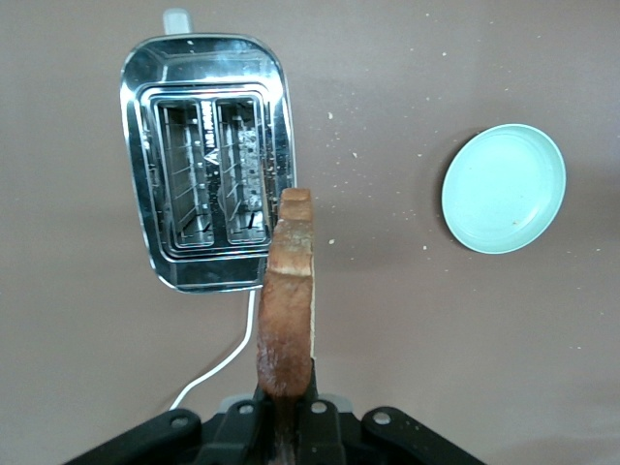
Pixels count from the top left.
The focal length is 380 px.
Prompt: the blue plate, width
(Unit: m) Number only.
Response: 0.199

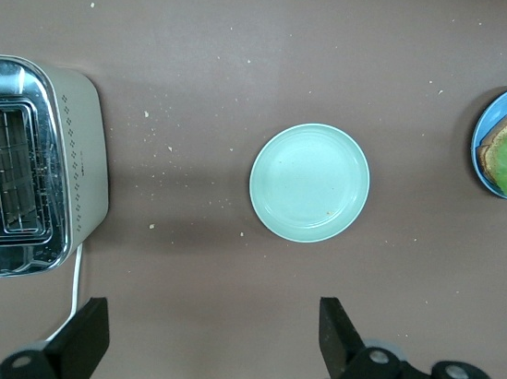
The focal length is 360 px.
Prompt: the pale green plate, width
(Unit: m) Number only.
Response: 0.199

